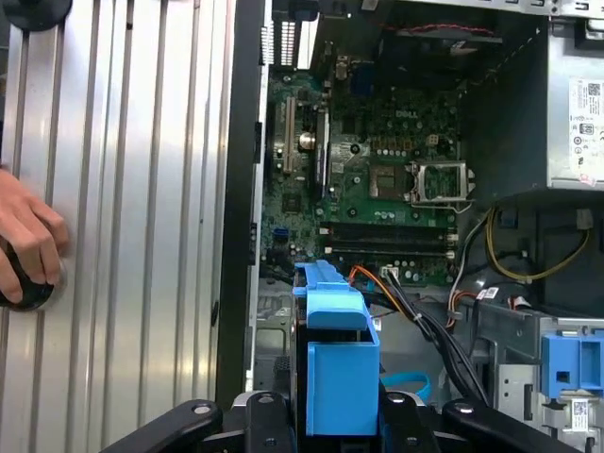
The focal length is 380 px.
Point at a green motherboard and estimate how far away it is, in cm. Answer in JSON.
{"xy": [380, 132], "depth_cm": 44.1}
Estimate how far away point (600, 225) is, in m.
0.365
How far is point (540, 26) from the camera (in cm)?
31.5
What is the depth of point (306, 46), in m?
0.418
